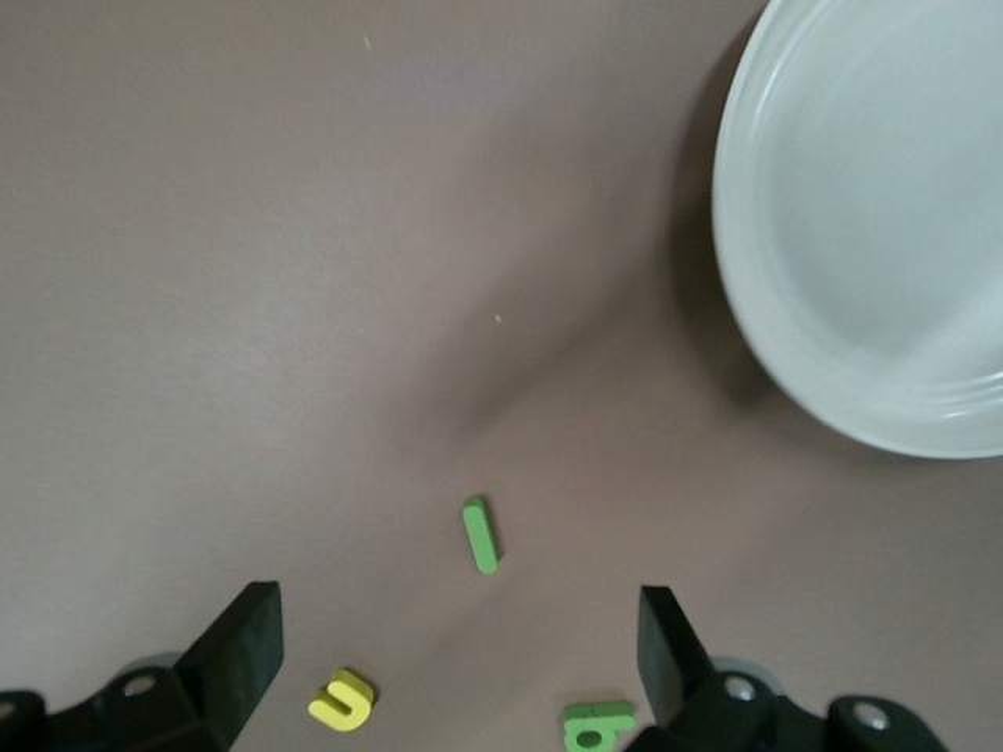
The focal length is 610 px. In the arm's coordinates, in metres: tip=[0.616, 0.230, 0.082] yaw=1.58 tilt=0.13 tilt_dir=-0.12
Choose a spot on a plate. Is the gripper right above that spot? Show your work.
Plate: at (858, 163)
Where the gripper would land: (480, 472)
Offset right in the image: about 0.138 m
Offset up in the image: about 0.119 m
Image right, in the arm's axes = (cos(yaw), sin(yaw)) = (cos(1.58), sin(1.58)) = (-0.009, 1.000)
Image up, in the arm's axes = (-sin(yaw), cos(yaw)) = (-1.000, -0.009)
Move = offset right * image right + offset up * image up = 0.138 * (-0.009, 1.000) + 0.119 * (-1.000, -0.009) = (-0.120, 0.137) m
New position = tip + move = (0.616, 0.230) + (-0.120, 0.137) = (0.496, 0.367) m
Distance to move = sqrt((-0.120)^2 + 0.137^2) = 0.182 m
Lined up (within 0.02 m)? 0.182 >= 0.02, so no
